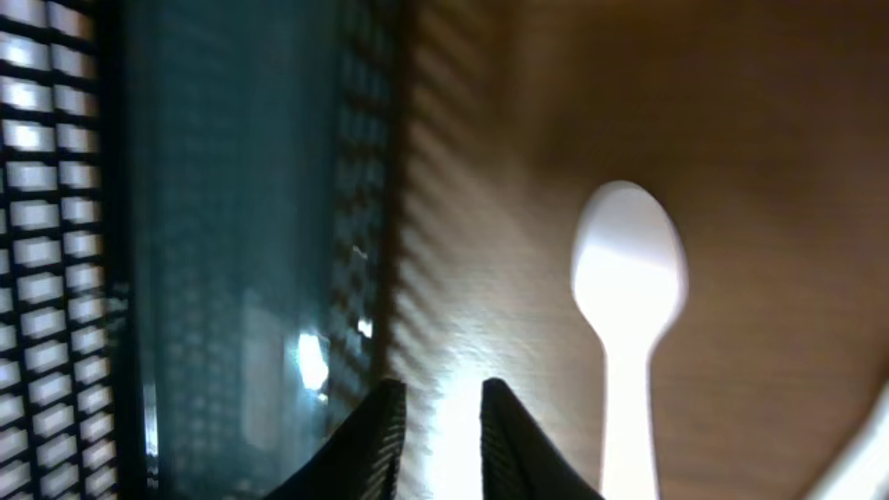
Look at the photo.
Input: In the wrist cam, what up/down offset separates the end effector's pointing axis from the close spoon? Don't use digits.
Output: up: four millimetres
Input: What is the depth gap between the gripper fingertips and the close spoon, along the approach direction only? Don't use digits.
Output: sixty-four millimetres
Input: Check: the close spoon lies to the left of the end effector?
Output: nope
